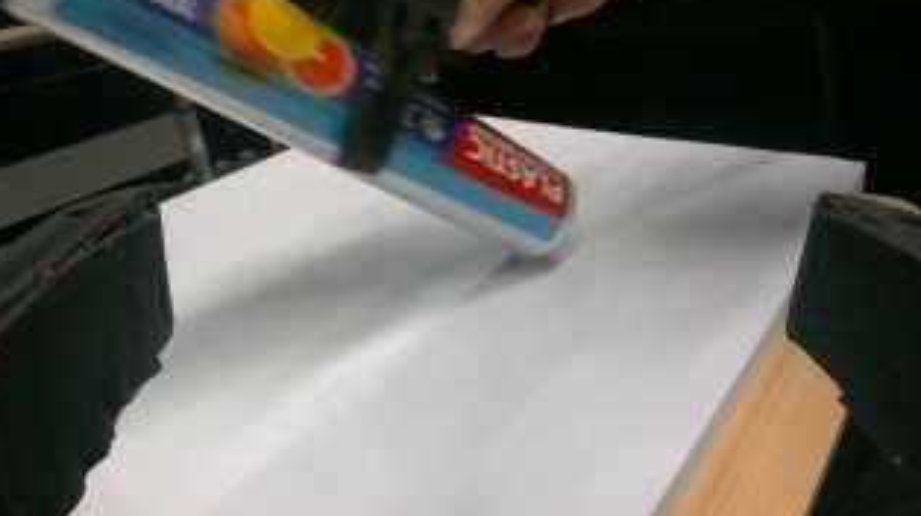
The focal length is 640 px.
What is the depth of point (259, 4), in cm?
28.2
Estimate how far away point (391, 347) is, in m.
0.359
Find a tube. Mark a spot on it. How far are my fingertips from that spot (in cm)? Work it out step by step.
Where the fingertips would meet: at (473, 233), depth: about 11.4 cm
Tube: at (180, 1), depth: about 26.5 cm
Ahead = object depth - fingertip depth = 26.5 - 11.4 = 15.1 cm
Right of the fingertips: about -10.9 cm
Down from the fingertips: about -8.7 cm
Total distance = sqrt(ahead^2 + right^2 + down^2) = sqrt(15.1^2 + (-10.9)^2 + (-8.7)^2) = 20.6 cm
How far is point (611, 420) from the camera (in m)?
0.286
